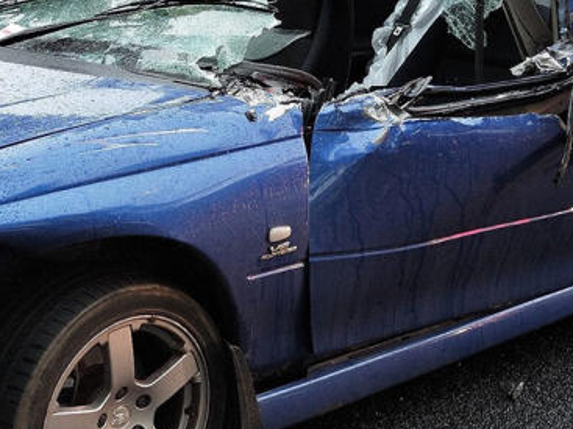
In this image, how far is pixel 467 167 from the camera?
3.29 meters

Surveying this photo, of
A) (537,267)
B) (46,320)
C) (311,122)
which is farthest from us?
(537,267)

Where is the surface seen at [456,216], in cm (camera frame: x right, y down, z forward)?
(47, 0, 331)

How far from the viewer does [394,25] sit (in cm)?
349

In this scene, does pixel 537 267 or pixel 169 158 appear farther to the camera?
pixel 537 267

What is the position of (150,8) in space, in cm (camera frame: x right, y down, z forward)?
(-40, -61, 347)

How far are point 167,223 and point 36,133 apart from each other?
381mm

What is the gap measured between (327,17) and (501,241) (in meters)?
0.83

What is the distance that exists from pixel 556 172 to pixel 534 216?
14cm

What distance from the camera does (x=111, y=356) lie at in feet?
8.86

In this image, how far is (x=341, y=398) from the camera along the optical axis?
318cm

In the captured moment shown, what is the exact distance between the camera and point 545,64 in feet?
11.5

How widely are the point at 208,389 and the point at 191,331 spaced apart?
6.9 inches

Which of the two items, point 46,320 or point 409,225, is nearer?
point 46,320

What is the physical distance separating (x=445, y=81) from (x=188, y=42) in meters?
0.78

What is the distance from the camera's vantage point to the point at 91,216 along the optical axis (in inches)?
102

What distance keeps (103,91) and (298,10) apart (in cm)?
79

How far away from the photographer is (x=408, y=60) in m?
3.41

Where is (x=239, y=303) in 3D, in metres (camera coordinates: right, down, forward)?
(-0.12, 0.22, 2.89)

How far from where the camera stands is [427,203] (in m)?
3.22

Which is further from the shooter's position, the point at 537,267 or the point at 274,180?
the point at 537,267

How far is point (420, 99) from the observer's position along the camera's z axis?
3235mm

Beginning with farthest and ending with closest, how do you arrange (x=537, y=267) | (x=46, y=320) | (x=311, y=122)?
(x=537, y=267) > (x=311, y=122) > (x=46, y=320)
